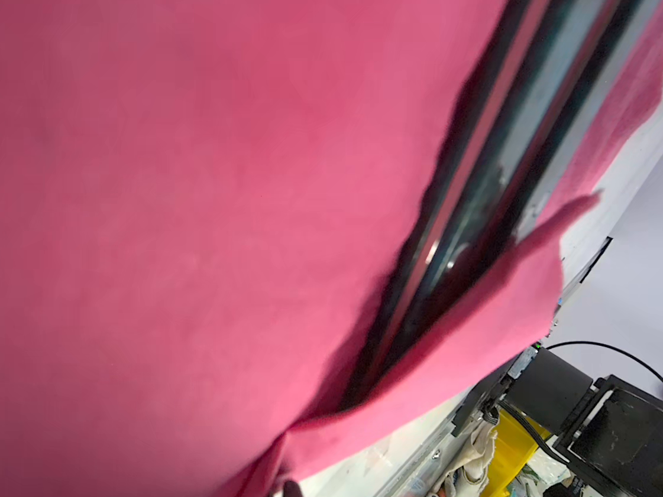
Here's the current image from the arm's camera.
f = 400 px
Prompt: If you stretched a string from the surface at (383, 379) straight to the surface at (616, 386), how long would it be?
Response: approx 38.8 cm

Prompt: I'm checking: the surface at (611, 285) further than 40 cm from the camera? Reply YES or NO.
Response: YES

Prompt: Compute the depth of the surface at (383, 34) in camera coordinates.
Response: The camera is 4.2 cm from the surface at (383, 34).

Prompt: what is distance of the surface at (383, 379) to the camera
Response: The depth is 9.1 cm.

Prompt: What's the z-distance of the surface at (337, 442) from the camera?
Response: About 9.3 cm.

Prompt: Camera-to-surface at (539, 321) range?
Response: The depth is 12.2 cm.

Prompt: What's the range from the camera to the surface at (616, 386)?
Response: Roughly 38.5 cm from the viewpoint.

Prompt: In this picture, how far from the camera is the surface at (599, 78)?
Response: About 7.1 cm.

